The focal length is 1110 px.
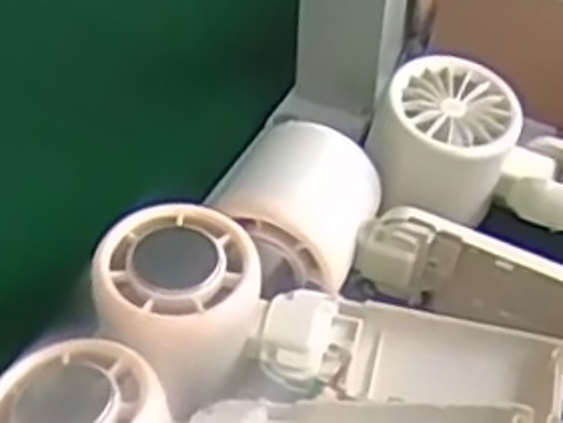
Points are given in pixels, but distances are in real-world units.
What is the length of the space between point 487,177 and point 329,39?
101mm

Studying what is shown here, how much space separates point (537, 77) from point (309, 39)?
9.9 centimetres

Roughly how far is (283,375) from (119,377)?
0.206 feet

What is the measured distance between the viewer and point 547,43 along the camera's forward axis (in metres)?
0.457

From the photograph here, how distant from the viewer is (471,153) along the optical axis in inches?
16.41

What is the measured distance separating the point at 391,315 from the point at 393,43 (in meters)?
0.145

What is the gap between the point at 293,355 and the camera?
1.237 feet

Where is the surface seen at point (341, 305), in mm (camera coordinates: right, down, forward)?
(22, 34, 400)

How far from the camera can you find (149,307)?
36.4 centimetres

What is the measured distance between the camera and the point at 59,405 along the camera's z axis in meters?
0.331

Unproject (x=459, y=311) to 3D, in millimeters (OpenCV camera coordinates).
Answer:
(69, 39, 426)

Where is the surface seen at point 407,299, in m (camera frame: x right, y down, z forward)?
(0.048, 0.033, 0.420)

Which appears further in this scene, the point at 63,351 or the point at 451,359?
the point at 451,359

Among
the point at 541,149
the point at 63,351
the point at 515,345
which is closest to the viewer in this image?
the point at 63,351

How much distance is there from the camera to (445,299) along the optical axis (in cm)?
42.1

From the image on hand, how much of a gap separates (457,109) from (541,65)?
6.0cm

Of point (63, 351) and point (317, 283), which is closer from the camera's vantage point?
point (63, 351)

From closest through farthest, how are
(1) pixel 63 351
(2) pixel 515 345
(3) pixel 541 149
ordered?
(1) pixel 63 351 → (2) pixel 515 345 → (3) pixel 541 149

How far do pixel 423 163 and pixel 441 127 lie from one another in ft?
0.053

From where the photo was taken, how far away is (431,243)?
1.313 ft

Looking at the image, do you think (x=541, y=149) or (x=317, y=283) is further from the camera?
(x=541, y=149)

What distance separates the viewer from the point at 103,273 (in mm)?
371

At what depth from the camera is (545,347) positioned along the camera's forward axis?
15.40 inches
